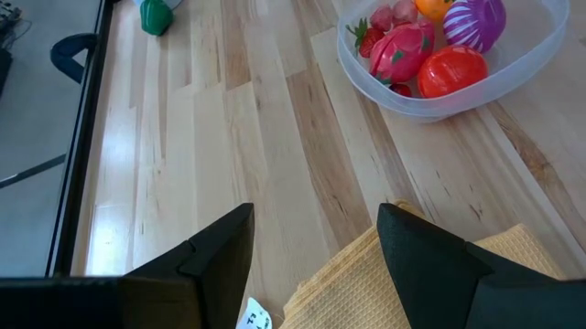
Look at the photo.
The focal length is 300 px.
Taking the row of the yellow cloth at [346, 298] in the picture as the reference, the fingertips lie above it.
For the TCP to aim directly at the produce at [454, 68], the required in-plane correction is 12.8 centimetres to the right and 4.9 centimetres up.
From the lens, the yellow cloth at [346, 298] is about 21.4 centimetres away.
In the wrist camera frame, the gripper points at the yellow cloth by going down.
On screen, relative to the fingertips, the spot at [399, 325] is lower.
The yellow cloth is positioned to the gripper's right.
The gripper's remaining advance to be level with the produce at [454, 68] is 17.4 centimetres.
